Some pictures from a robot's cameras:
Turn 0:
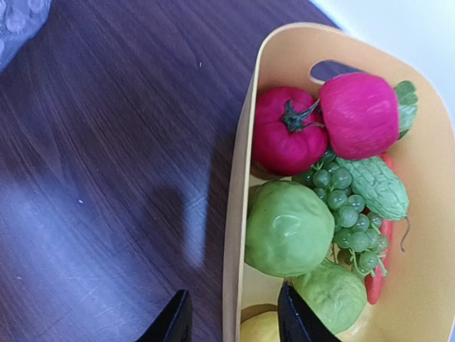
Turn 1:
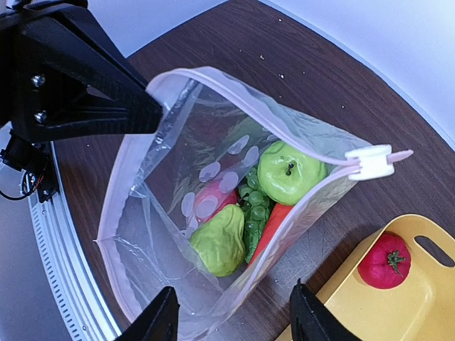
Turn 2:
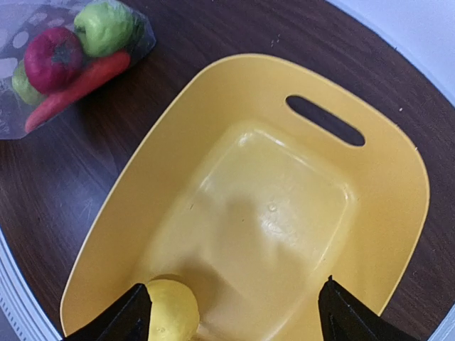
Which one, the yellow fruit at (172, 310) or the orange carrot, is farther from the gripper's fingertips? The orange carrot.
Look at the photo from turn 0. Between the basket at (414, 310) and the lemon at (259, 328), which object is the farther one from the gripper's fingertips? The basket.
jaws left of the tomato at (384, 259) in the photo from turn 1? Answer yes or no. Yes.
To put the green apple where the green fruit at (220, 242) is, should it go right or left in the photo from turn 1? Left.
